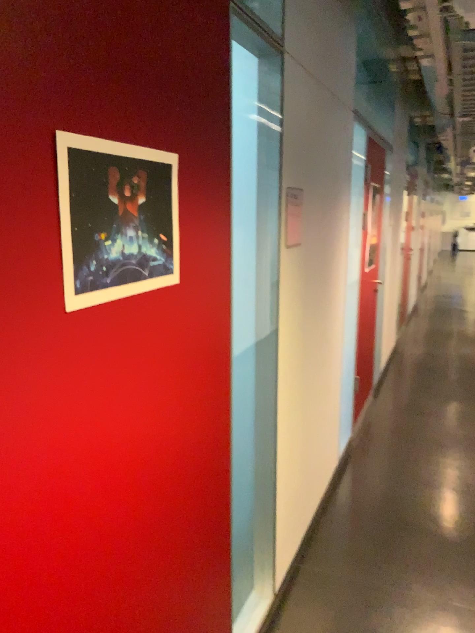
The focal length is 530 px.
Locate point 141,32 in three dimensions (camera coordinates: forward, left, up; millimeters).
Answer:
(1004, 180, 525)

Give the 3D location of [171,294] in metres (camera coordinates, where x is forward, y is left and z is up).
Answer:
(1.18, 0.15, 0.03)

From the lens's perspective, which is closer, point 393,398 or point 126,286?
point 126,286

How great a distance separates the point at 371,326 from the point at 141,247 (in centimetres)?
326

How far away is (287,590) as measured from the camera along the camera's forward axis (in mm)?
2287

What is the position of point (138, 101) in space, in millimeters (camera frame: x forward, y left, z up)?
(1008, 186, 395)

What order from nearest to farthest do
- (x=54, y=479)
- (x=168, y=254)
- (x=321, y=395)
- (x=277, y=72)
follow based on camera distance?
(x=54, y=479), (x=168, y=254), (x=277, y=72), (x=321, y=395)

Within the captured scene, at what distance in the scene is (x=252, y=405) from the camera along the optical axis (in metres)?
2.02

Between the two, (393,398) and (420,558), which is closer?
(420,558)

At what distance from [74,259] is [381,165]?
10.6 ft

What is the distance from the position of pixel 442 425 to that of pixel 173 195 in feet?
11.8

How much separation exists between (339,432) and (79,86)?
8.67 ft

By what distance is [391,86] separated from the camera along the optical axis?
487 centimetres

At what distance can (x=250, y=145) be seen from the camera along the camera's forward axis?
1842 mm

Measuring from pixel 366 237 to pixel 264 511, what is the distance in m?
2.25

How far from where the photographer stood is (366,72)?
4492 millimetres

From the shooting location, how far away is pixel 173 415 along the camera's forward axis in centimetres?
123

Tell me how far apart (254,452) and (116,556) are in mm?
1063

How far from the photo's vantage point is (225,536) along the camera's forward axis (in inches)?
63.7

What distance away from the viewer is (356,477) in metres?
3.27

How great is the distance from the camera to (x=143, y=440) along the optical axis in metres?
1.12

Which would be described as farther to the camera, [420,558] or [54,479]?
[420,558]

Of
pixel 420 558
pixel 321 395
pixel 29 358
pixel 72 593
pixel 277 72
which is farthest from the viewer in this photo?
pixel 321 395
